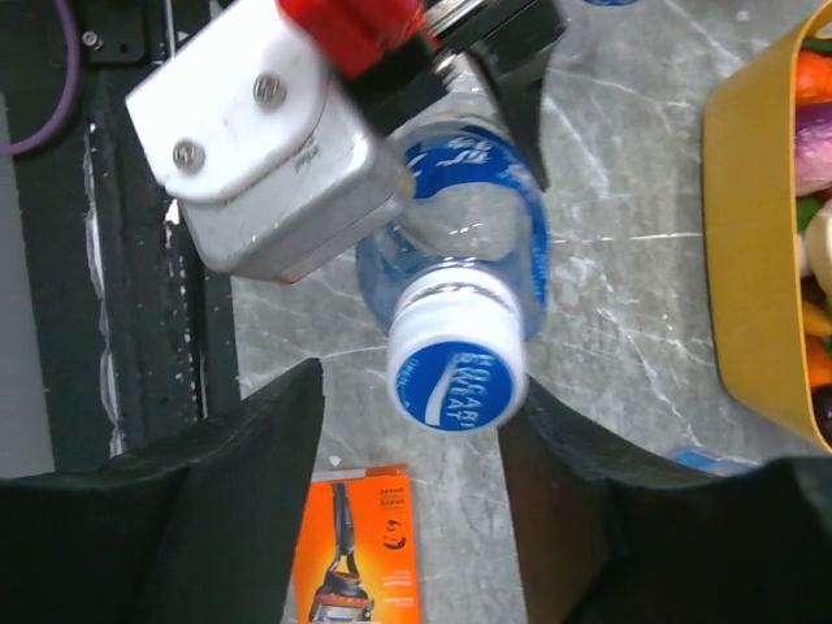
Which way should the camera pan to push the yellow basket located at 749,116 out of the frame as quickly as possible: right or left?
left
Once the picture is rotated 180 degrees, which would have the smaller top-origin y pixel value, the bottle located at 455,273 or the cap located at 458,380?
the cap
